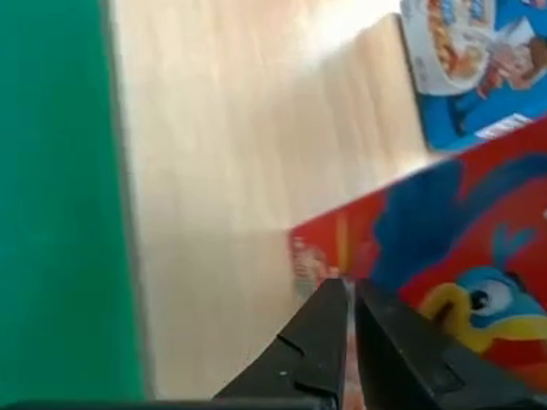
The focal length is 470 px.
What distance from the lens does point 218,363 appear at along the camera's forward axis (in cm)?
12.3

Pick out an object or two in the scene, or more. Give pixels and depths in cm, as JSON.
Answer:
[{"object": "red cereal box", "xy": [534, 272], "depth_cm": 7.8}, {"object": "shelf", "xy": [233, 127], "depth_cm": 14.6}]

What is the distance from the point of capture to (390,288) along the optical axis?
10.6 centimetres

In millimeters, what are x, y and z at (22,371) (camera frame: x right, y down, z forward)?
(-116, 78, 225)

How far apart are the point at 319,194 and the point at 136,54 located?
0.07 metres

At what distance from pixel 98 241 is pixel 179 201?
146mm

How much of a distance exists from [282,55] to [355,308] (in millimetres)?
102

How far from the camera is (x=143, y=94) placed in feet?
0.44

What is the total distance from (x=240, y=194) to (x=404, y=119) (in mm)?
88

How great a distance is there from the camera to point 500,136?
8.5 centimetres

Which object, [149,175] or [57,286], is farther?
[57,286]

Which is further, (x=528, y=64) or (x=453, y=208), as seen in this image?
(x=528, y=64)

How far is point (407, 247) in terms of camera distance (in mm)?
102

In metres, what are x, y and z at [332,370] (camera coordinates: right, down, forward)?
(0.008, 0.023, 0.065)

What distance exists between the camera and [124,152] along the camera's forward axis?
12.8 cm

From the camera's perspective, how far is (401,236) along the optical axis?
10.4 cm

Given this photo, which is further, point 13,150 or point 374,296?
point 13,150

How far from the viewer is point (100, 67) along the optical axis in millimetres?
287
